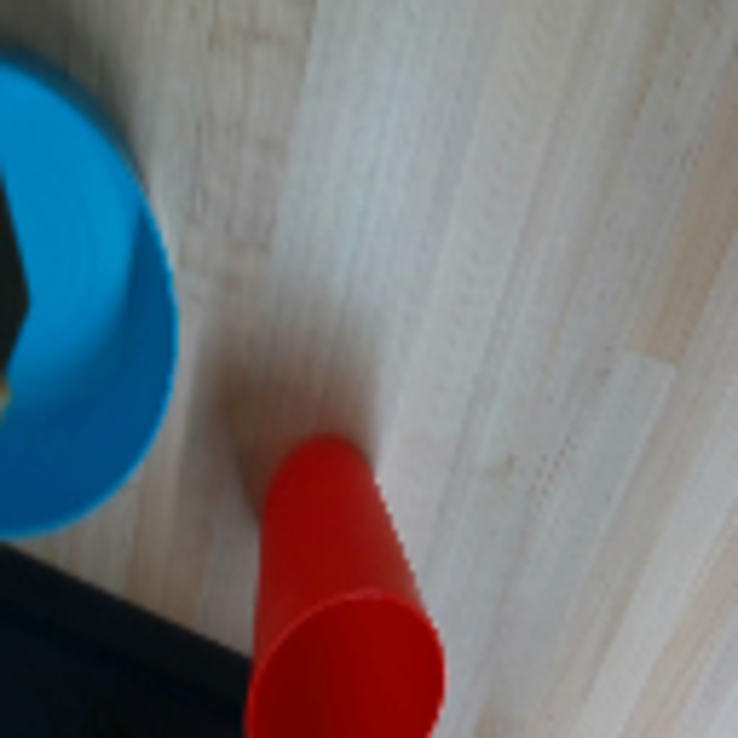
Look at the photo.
Is the bowl near (72, 302) located more distant from the camera compared to point (354, 579)?
yes
What depth would a depth sensor at the camera report for point (435, 487)? A rough figure will do.
Estimated at 33 cm.
please estimate depth for point (412, 516)
A rough figure will do.
Looks like 34 cm.
hey which is further back, point (475, 539) or point (325, 475)
Point (475, 539) is farther.
Compute the depth of point (250, 181) in camera coordinates. A rough figure will do.
It's roughly 27 cm from the lens.
Estimate the camera's range to point (279, 193). A rough figure will do.
Roughly 28 cm.
